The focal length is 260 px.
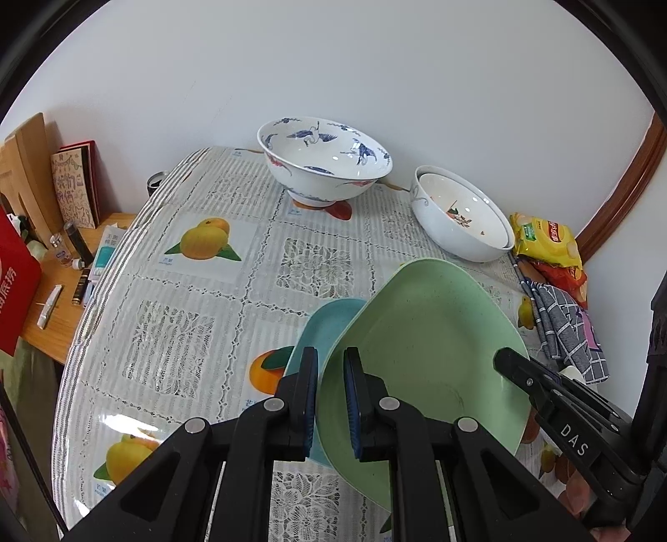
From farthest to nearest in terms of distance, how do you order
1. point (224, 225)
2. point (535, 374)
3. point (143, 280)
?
point (224, 225) > point (143, 280) > point (535, 374)

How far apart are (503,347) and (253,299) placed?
218mm

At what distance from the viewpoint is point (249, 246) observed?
26.8 centimetres

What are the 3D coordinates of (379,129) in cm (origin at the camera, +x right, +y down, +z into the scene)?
(8.3, -26.8, 36.1)

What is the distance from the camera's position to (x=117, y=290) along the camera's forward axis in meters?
0.196

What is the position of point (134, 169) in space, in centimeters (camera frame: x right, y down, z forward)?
(-41.8, -25.8, 38.4)

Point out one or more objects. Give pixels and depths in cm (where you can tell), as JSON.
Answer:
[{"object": "blue-and-white crane bowl", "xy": [322, 163], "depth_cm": 36.3}, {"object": "low wooden side table", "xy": [53, 267]}, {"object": "pale green plate", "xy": [425, 334], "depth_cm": 15.6}, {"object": "light blue plate", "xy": [329, 321], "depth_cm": 20.8}]

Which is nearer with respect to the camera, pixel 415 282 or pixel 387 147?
pixel 415 282

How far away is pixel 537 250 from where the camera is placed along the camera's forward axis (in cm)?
37.4

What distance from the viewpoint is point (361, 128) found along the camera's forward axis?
1.188 feet

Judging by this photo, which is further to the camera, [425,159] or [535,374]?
[425,159]

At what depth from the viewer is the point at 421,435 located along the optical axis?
0.061 m

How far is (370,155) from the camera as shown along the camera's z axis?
1.106 ft

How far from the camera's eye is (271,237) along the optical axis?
0.284 metres

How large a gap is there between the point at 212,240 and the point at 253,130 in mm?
238

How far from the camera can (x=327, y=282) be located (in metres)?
0.267

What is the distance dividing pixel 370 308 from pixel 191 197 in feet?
0.947

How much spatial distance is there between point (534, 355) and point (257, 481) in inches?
16.51
